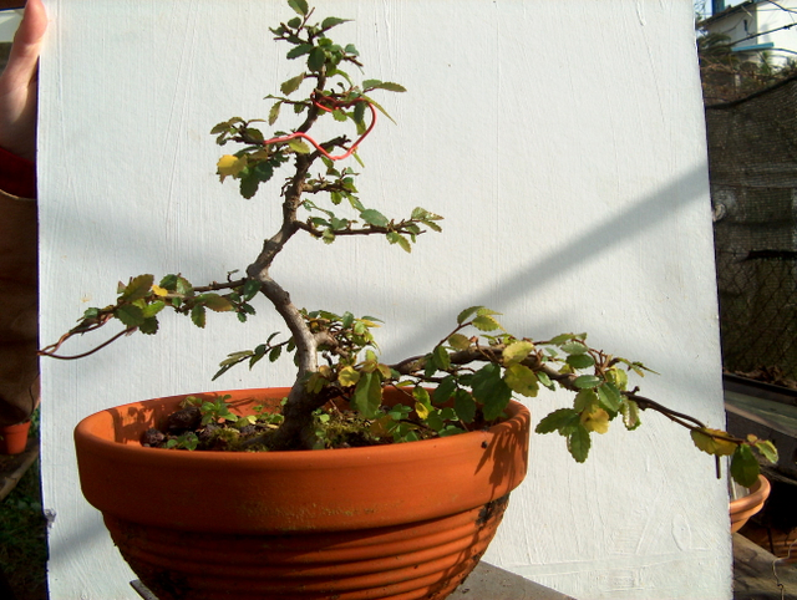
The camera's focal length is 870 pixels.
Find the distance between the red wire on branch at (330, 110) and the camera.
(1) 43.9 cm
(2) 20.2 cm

(1)

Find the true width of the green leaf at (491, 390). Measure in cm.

1.7 cm

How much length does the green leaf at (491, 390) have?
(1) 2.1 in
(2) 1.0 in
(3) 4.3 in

(2)

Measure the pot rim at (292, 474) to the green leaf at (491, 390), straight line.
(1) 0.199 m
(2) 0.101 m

(2)

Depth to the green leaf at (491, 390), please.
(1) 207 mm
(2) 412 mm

(2)

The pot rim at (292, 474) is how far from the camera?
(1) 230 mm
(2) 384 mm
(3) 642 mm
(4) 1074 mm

(2)

